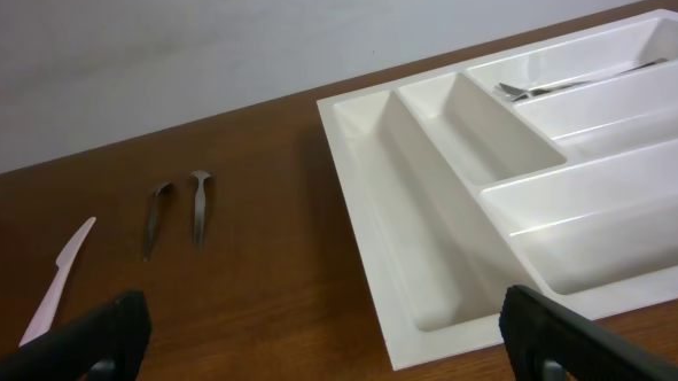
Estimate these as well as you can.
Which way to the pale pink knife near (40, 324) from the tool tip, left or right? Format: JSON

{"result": "left"}

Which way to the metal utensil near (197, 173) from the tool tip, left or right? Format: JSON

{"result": "left"}

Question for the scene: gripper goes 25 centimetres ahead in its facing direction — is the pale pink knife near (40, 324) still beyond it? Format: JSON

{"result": false}

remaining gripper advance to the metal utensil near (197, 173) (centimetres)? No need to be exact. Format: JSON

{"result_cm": 35}

